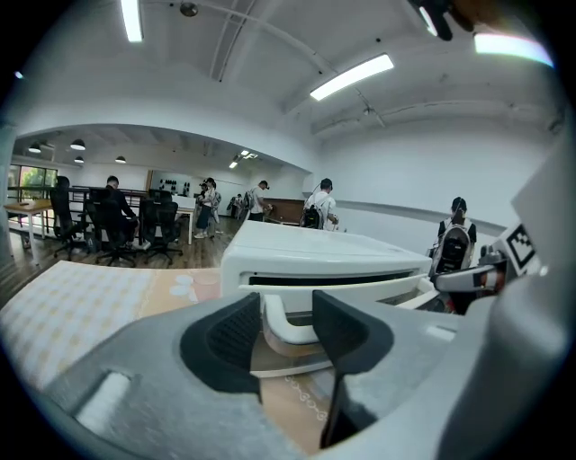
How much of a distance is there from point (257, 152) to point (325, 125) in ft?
5.736

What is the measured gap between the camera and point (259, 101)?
2.200m

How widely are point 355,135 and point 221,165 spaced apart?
433.4 cm

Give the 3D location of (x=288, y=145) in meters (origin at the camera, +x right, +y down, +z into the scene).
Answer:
(0.036, -1.859, 2.804)

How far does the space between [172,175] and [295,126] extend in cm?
438.3

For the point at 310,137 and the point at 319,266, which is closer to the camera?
the point at 319,266

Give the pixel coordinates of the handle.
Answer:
[280, 325]

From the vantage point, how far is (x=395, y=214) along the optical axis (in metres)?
2.039

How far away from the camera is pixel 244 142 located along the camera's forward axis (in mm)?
2285

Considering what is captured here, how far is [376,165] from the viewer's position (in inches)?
87.29

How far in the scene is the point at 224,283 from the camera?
4.84 inches

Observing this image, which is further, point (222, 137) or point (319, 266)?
point (222, 137)

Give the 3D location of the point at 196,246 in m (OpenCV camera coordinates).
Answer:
(-1.819, 0.402, 2.433)

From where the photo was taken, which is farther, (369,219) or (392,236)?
(369,219)

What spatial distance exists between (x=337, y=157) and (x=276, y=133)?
4.987 ft

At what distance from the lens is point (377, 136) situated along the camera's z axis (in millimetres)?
2124

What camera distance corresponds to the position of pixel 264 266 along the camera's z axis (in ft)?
0.429

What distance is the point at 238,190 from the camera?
16.068ft
